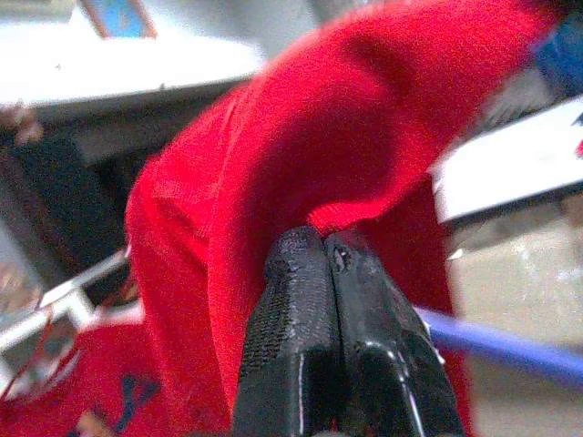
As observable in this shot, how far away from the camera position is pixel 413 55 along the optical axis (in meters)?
0.081

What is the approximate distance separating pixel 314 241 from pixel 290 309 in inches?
0.96

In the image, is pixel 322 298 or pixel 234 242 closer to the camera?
pixel 322 298

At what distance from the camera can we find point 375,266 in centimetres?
7.2

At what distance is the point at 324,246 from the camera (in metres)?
0.085

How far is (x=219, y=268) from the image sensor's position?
8.9 cm

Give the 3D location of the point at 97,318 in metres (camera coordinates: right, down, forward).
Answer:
(-0.474, 0.243, 0.880)

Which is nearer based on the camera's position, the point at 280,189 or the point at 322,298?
the point at 322,298

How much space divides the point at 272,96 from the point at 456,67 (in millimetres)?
41

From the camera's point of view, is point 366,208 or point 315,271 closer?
point 315,271

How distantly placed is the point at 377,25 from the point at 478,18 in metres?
0.022

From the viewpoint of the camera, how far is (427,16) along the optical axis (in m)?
0.078

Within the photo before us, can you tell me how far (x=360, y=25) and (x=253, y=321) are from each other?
0.234ft

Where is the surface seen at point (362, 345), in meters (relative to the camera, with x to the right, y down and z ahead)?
(0.011, 0.020, 0.057)

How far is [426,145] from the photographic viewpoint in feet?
0.283

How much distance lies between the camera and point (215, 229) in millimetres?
90

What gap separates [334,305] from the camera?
0.066m
